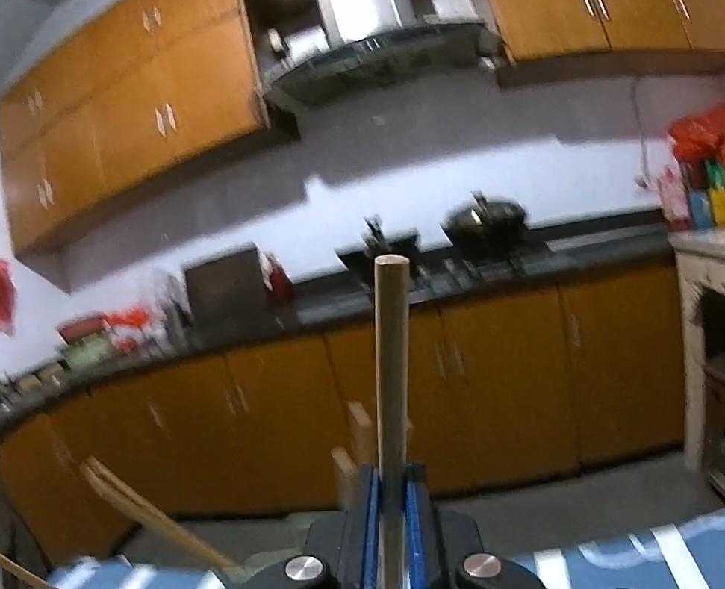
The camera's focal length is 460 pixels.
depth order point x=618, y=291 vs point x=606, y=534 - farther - Point x=618, y=291
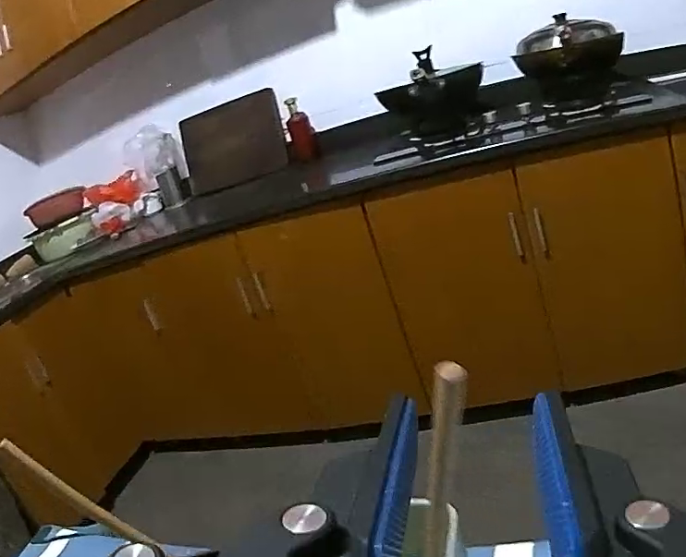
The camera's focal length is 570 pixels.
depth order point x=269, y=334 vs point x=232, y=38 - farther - Point x=232, y=38
